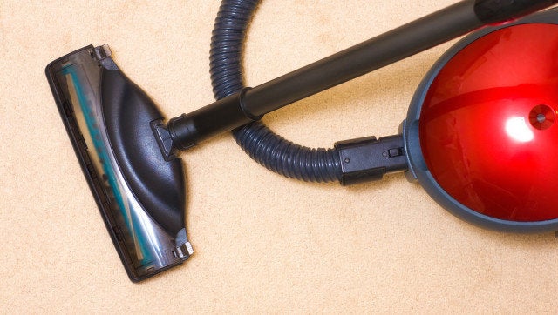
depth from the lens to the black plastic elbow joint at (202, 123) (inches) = 35.8
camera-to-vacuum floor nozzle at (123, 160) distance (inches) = 36.1
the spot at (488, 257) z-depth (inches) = 38.9
